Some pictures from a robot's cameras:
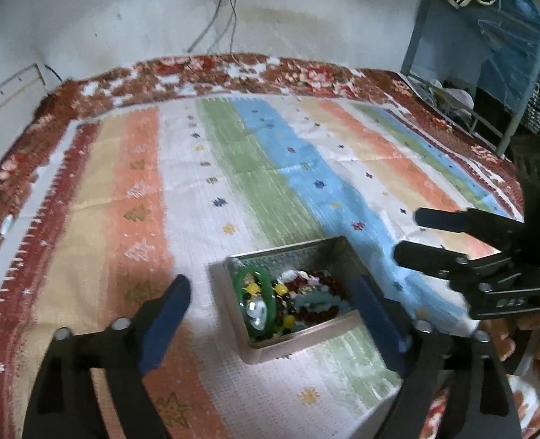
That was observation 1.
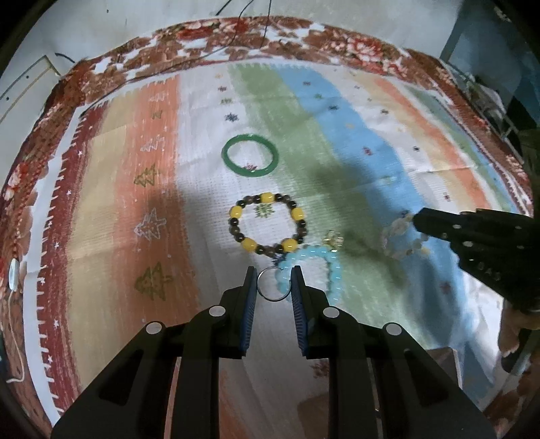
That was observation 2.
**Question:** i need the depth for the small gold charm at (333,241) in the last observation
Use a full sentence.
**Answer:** In camera coordinates, the small gold charm at (333,241) in the last observation has a depth of 0.220 m.

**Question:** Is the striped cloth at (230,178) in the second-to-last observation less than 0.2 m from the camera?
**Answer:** no

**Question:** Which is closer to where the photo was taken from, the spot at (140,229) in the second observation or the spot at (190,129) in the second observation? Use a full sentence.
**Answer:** Looking at the spot at (140,229) in the second observation and the spot at (190,129) in the second observation, the camera sits closer to the spot at (140,229) in the second observation.

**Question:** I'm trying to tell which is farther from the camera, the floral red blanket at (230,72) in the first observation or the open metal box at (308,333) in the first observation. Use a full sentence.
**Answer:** Of the pair the floral red blanket at (230,72) in the first observation and the open metal box at (308,333) in the first observation, the one farther out is the floral red blanket.

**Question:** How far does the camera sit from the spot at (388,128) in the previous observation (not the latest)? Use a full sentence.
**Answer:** Seen from the camera, the spot at (388,128) in the previous observation (not the latest) lies at a depth of 0.743 m.

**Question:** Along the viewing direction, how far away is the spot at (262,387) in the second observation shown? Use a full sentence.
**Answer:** The distance from the camera to the spot at (262,387) in the second observation shown is 0.141 m.

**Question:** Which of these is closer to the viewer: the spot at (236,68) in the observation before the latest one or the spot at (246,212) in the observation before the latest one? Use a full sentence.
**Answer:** The nearer to the camera, of the spot at (236,68) in the observation before the latest one and the spot at (246,212) in the observation before the latest one, is the spot at (246,212) in the observation before the latest one.

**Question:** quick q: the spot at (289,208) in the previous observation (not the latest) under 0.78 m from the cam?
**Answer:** yes

